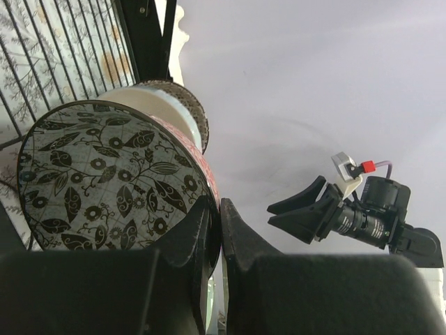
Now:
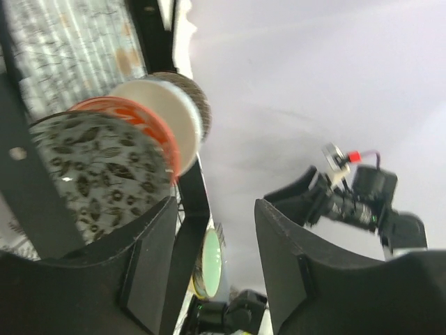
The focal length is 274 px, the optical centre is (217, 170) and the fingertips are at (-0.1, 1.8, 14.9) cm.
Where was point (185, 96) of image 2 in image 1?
[183, 108]
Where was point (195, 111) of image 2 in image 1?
[195, 125]
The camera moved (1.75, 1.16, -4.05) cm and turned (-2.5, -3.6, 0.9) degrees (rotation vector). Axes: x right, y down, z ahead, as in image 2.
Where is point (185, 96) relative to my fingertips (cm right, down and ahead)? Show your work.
In image 1: (183, 108)
Lens distortion: small
Without the rotation = (183, 108) rotated by (2.5, 3.6, -0.9) degrees = (199, 96)
Shift in x = 199 - 185 = 14 px
Pixels from centre = 199 - 217 = -18 px
Depth = (focal length * move right - pixels from centre * move ahead) / shift = (274 * 1.75 - (-18) * (-4.05)) / 14 = (479.5 - 72.9) / 14 = 406.6 / 14 = 29.0 cm
Right of the camera = (x - centre x) * depth / focal length = (185 - 217) * 29.0 / 274 = -3.4 cm
Down from the camera = (y - centre y) * depth / focal length = (96 - 170) * 29.0 / 274 = -7.8 cm
Offset = (right, down, depth) - fingertips = (-3.4, -7.8, 29.0) - (-0.1, 1.8, 14.9) = (-3.3, -9.6, 14.1) cm
Is that point where the fingertips would close? no
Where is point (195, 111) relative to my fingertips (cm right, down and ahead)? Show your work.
In image 1: (195, 125)
Lens distortion: small
Without the rotation = (195, 125) rotated by (2.5, 3.6, -0.9) degrees = (211, 113)
Shift in x = 211 - 195 = 16 px
Pixels from centre = 211 - 217 = -6 px
Depth = (focal length * move right - pixels from centre * move ahead) / shift = (274 * 1.75 - (-6) * (-4.05)) / 16 = (479.5 - 24.3) / 16 = 455.2 / 16 = 28.4 cm
Right of the camera = (x - centre x) * depth / focal length = (195 - 217) * 28.4 / 274 = -2.3 cm
Down from the camera = (y - centre y) * depth / focal length = (111 - 170) * 28.4 / 274 = -6.1 cm
Offset = (right, down, depth) - fingertips = (-2.3, -6.1, 28.4) - (-0.1, 1.8, 14.9) = (-2.2, -7.9, 13.5) cm
Is that point where the fingertips would close? no
